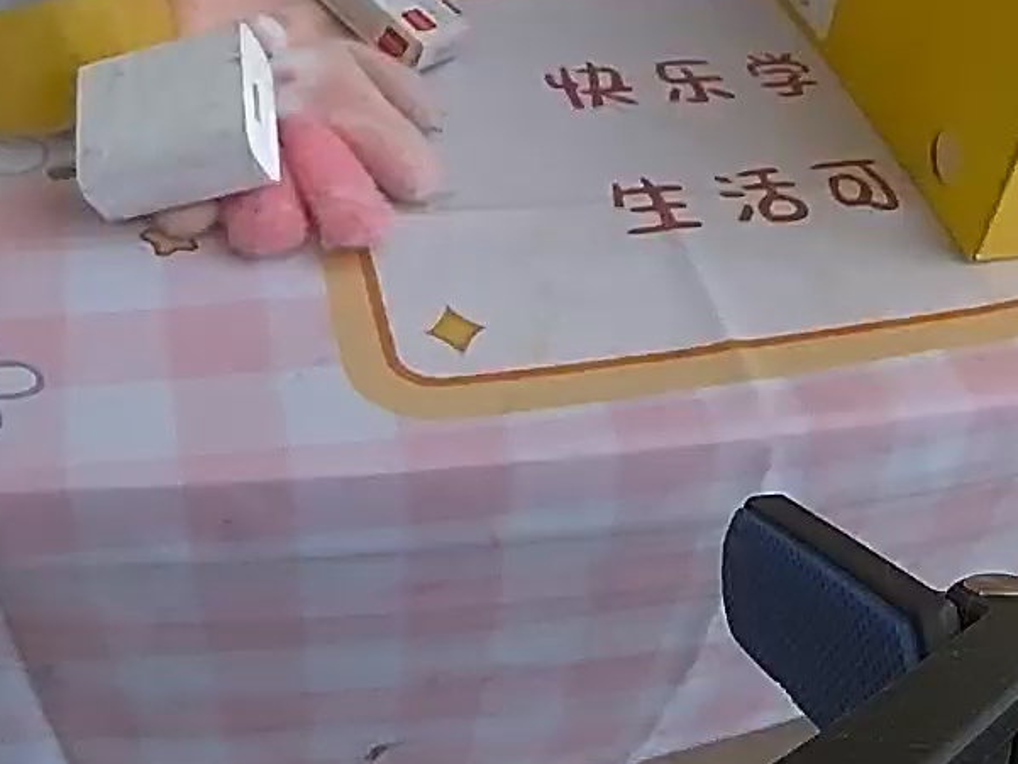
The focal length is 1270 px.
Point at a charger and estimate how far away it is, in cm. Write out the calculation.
Location: (175, 121)
Edges: (162, 44), (202, 203)
Size in the image = √((202 - 162)² + (203 - 44)²) = 164 px
Physical size ≈ 4.5 cm
Distance = focal length × physical size / size in the image = 1270 × 4.5 / 164 = 34.8 cm
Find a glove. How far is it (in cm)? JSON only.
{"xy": [315, 138], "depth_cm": 35.7}
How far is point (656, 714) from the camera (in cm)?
37.7
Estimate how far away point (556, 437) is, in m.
0.294
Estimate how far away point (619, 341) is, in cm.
31.8
